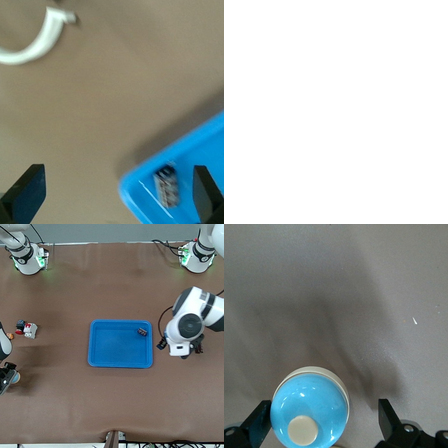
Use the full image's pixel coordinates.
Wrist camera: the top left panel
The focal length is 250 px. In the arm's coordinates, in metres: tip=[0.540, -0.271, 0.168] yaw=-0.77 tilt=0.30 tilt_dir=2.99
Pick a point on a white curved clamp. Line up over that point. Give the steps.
White curved clamp: at (8, 57)
Spot straight below the gripper: (159, 97)
Offset right in the image ≈ -0.205 m
Offset up in the image ≈ 0.052 m
Image right, in the arm's axes = (cos(yaw), sin(yaw)) = (cos(-0.77), sin(-0.77)) = (0.718, -0.696)
Image up, in the arm's axes = (-sin(yaw), cos(yaw)) = (0.696, 0.718)
Move = offset right × image right + offset up × image up = -0.205 × (0.718, -0.696) + 0.052 × (0.696, 0.718) = (-0.111, 0.180) m
Goal = tip + move = (0.540, -0.271) + (-0.111, 0.180) = (0.429, -0.091) m
Length of the move = √((-0.111)² + 0.180²) = 0.211 m
Lined up before the move (within 0.02 m)? 0.211 ≥ 0.02, so no
